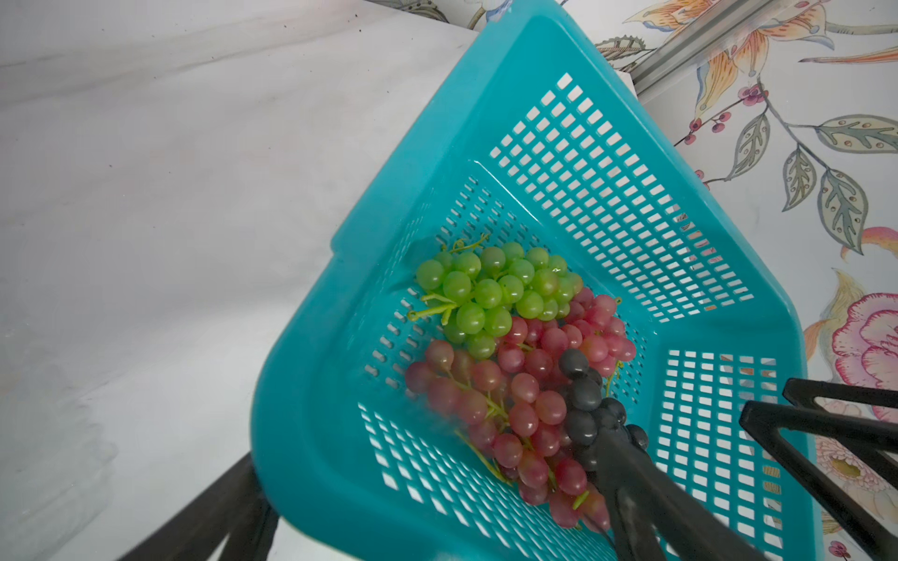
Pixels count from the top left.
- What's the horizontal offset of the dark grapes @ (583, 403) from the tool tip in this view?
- Right: 8.5cm
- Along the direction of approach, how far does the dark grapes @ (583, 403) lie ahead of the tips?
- 7.7cm
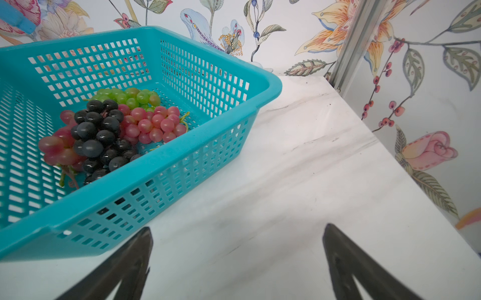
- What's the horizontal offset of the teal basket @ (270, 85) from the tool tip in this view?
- Right: 3.6cm
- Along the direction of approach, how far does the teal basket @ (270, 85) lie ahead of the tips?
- 12.3cm
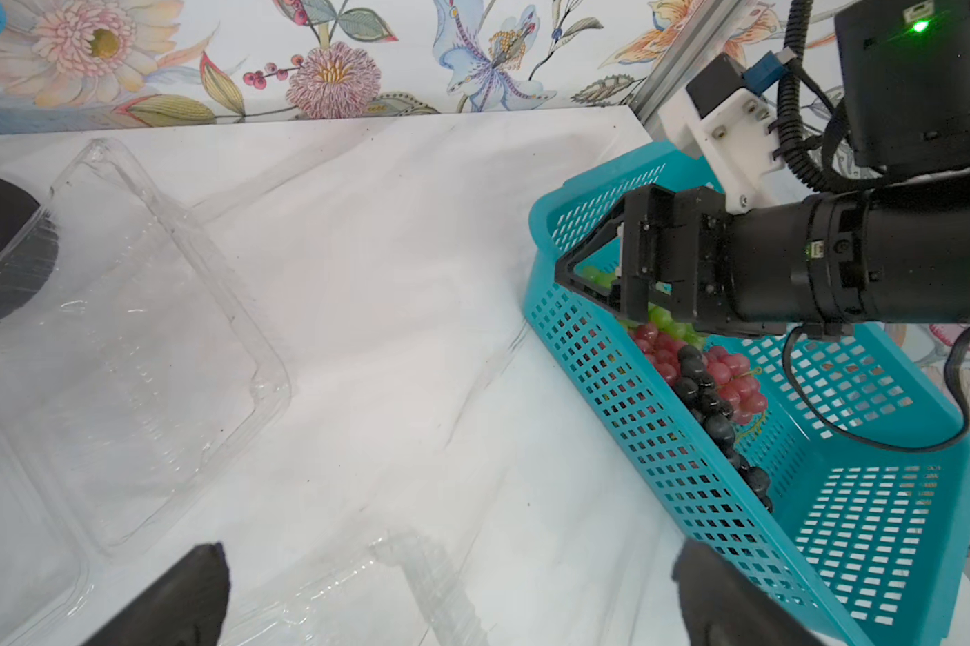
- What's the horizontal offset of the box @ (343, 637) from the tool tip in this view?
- Left: 6.4cm
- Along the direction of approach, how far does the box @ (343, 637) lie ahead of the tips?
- 9.6cm
